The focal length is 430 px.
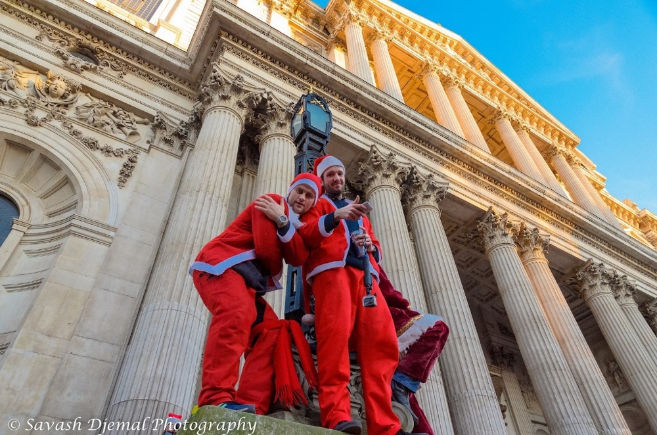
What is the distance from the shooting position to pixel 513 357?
19.5 meters

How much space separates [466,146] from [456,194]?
2012mm

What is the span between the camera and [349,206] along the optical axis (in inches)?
110

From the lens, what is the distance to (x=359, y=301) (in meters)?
2.86

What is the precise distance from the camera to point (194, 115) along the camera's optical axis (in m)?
11.2

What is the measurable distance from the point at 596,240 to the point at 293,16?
56.9 ft

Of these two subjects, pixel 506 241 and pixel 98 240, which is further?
pixel 506 241

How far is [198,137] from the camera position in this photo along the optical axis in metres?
10.2

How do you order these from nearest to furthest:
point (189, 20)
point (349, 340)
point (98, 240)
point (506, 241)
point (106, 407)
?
point (349, 340) → point (106, 407) → point (98, 240) → point (506, 241) → point (189, 20)

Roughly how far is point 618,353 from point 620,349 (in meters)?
0.16

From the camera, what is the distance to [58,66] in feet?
35.6

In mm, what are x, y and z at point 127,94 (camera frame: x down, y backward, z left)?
(-3256, -11406, 5333)

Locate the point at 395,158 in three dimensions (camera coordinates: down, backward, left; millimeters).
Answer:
(-1830, -13359, -2096)

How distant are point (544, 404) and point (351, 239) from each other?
1124cm

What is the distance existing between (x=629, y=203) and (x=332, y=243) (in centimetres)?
3569

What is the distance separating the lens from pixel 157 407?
547 cm

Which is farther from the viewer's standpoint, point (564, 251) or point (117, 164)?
point (564, 251)

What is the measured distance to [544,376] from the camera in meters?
11.6

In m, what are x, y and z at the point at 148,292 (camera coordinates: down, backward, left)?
(1.25, -7.12, 2.99)

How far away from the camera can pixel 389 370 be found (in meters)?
2.61

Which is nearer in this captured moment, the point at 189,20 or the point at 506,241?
the point at 506,241

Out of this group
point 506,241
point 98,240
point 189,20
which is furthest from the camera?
point 189,20

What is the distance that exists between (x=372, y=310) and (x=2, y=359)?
6939 millimetres
